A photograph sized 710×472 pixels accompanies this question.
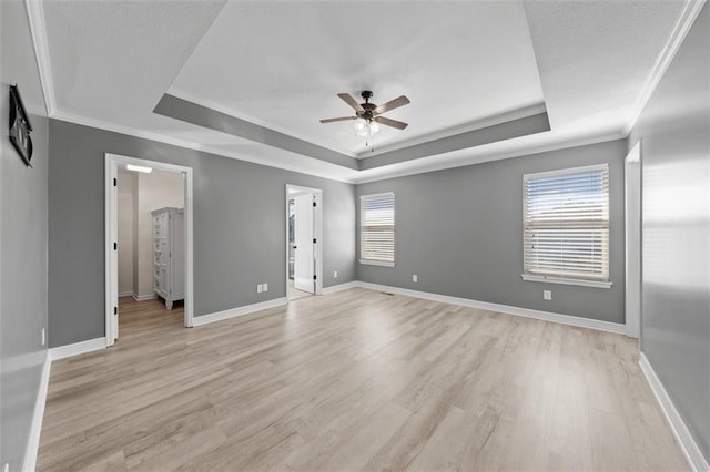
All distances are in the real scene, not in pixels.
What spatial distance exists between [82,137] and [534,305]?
19.8 ft

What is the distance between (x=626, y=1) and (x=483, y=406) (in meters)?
2.65

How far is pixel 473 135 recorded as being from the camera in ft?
13.2

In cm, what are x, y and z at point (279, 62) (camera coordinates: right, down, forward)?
(-68, -155, 250)

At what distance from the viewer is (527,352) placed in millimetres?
2967

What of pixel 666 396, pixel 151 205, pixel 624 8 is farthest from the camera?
pixel 151 205

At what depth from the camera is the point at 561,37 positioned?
1.80m

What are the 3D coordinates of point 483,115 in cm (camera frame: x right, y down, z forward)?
(168, -158, 369)

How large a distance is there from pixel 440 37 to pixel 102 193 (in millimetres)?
3749

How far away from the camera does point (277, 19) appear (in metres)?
2.00

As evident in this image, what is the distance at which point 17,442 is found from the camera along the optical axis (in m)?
1.30

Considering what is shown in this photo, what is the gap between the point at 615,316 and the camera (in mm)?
3559

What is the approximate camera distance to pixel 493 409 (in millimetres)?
2029

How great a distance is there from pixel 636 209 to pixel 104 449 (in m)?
5.31

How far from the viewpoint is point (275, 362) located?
277 centimetres

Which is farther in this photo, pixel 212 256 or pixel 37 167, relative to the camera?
pixel 212 256

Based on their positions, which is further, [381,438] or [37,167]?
[37,167]

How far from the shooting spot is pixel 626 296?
3.44 meters

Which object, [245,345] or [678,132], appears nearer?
[678,132]

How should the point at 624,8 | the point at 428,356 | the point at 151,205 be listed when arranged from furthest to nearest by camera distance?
the point at 151,205 → the point at 428,356 → the point at 624,8

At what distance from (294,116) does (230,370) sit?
302 centimetres

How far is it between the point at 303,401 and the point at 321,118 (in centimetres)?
322

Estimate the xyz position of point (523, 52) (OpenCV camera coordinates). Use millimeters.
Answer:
(1434, -1567, 2398)
